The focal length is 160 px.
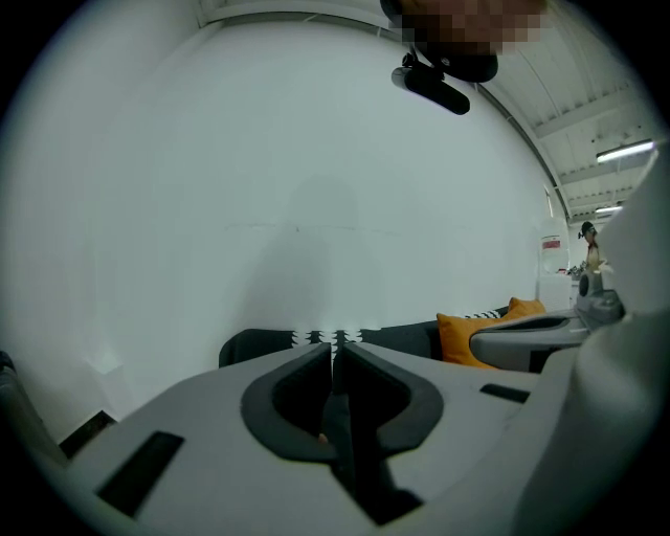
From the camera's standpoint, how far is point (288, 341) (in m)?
0.354

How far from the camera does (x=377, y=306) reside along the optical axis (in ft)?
1.496

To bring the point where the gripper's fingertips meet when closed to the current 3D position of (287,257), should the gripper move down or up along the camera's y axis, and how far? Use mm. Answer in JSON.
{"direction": "up", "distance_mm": 85}

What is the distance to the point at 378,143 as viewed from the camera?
464mm

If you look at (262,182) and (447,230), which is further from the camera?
(447,230)

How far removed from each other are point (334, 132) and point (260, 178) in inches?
11.58

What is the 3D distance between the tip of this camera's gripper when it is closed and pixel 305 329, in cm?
33.5

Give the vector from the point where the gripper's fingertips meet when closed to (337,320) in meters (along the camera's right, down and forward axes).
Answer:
(-0.003, 0.093, 0.322)

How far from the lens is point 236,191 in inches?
14.61

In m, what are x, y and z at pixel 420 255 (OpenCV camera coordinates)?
(0.280, -0.043, 0.487)

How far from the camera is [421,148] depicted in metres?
0.504

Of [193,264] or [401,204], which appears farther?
[401,204]

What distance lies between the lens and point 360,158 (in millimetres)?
449

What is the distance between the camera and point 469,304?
0.543 metres

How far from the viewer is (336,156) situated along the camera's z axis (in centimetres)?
43.3

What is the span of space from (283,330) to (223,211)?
14.29 inches

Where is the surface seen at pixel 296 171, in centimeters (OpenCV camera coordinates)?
(-11.3, -28.4, 40.8)

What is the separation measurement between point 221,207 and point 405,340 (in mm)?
645

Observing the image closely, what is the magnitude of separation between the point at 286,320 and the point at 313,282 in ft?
0.422

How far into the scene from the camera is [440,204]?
0.511 metres

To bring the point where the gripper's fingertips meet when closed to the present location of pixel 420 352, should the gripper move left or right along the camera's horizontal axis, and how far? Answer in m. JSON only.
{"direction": "right", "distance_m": 0.241}

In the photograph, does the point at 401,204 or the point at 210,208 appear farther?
the point at 401,204

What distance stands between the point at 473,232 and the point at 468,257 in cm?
12.0

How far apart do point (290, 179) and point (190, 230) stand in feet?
1.050

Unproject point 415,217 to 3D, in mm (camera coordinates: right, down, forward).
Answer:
(267, -175, 485)
